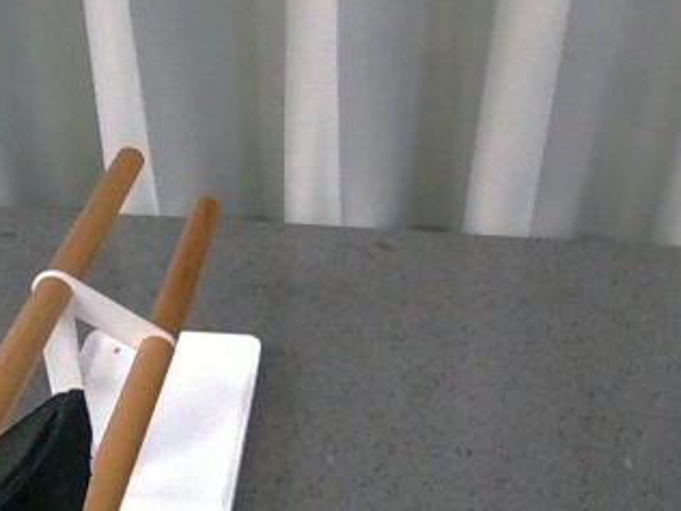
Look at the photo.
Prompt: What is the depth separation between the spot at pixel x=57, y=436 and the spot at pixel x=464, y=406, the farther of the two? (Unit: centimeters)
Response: 42.0 centimeters

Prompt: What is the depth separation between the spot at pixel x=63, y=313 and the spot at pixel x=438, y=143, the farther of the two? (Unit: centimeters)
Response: 31.7 centimeters

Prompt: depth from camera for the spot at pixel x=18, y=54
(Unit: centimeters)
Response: 65.6 centimeters

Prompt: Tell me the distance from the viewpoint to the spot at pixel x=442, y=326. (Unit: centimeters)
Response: 58.2 centimeters

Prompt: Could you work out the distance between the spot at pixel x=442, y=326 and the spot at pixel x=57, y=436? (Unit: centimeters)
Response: 50.2 centimeters

